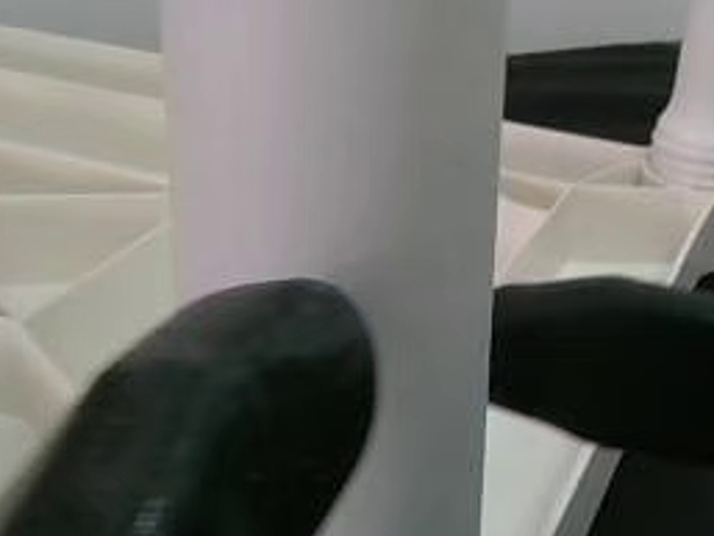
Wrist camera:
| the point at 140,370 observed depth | 0.079 m |
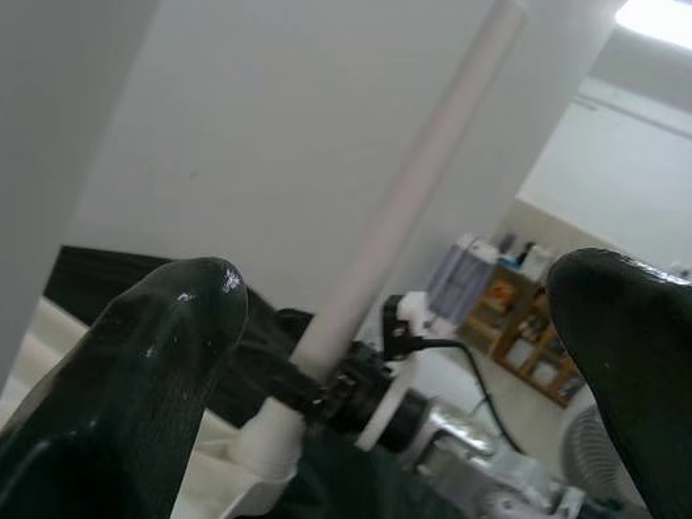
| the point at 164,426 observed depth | 0.072 m |
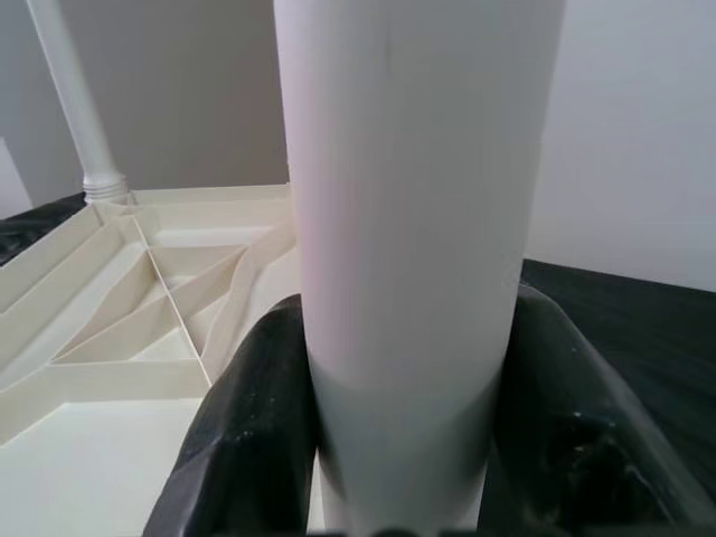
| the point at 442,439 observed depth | 0.066 m |
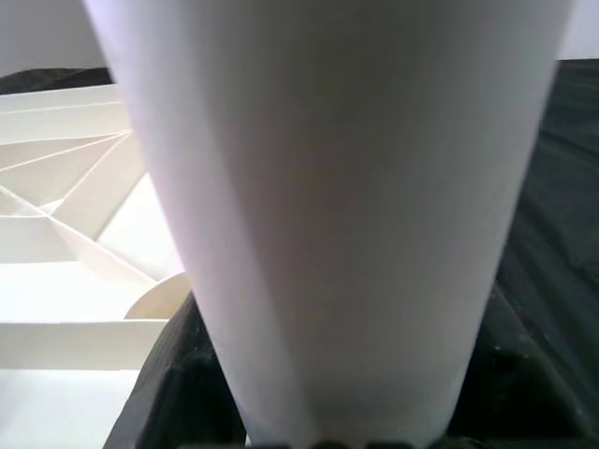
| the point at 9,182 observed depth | 0.275 m |
